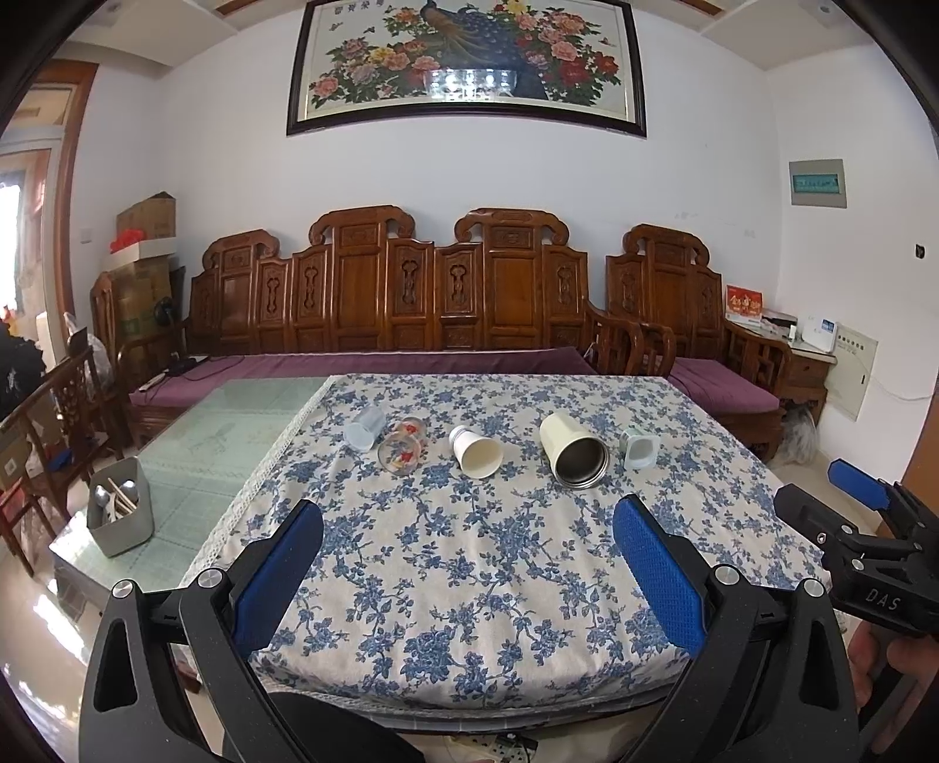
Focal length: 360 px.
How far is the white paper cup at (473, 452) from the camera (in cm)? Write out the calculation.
Actual size ≈ 6.6 cm
Opposite edges: (464, 473), (481, 435)
Size in the image = √((481 − 464)² + (473 − 435)²) = 42 px
Depth = focal length × actual size / size in the image = 360 × 6.6 / 42 = 56.6 cm
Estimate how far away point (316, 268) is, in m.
1.549
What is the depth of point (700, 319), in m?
1.561
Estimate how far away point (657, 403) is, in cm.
83.1
